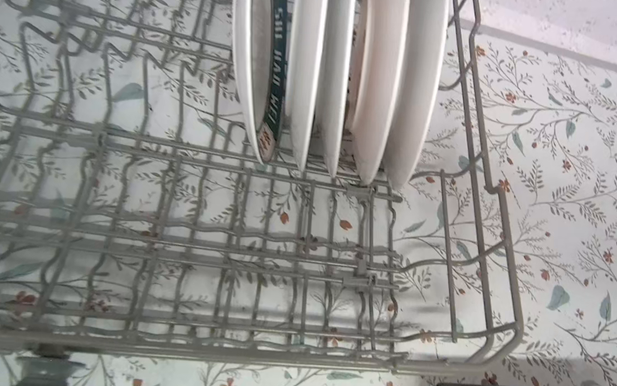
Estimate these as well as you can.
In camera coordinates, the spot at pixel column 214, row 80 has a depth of 39.6 cm.
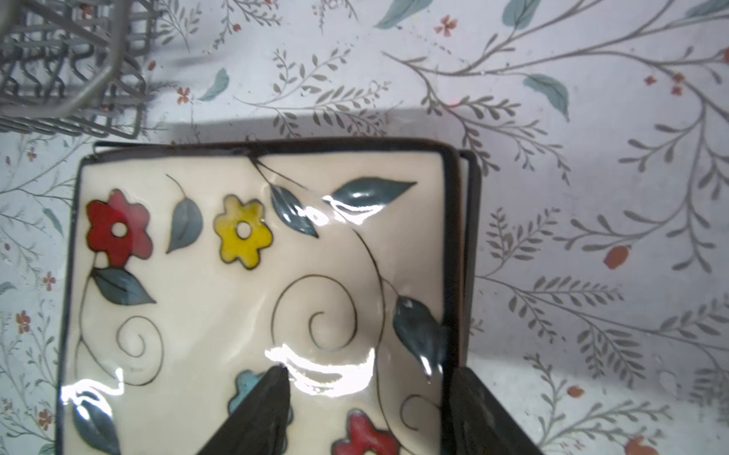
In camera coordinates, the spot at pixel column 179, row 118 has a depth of 19.8 cm.
